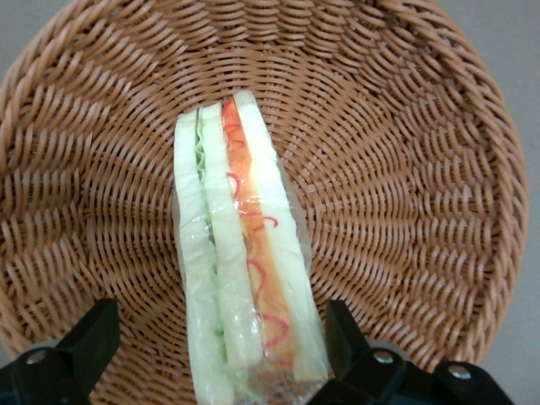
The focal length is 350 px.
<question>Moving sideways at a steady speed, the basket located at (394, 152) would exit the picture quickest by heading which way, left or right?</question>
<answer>Right.</answer>
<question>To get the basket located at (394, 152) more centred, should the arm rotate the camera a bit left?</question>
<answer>No.</answer>
